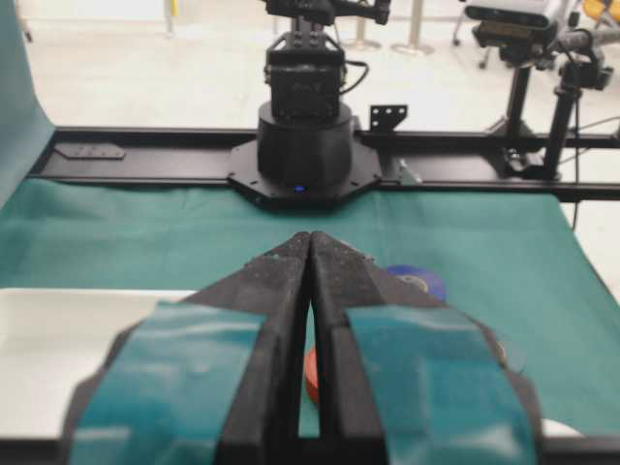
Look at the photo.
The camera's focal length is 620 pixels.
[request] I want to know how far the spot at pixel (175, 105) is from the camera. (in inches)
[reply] 120.2
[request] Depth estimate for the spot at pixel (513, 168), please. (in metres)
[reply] 0.899
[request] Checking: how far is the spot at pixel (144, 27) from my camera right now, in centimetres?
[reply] 437.4
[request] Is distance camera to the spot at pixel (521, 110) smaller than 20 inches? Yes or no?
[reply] No
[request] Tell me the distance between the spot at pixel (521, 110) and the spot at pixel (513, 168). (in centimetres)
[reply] 12.5
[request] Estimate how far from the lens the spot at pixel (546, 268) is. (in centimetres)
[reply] 68.0
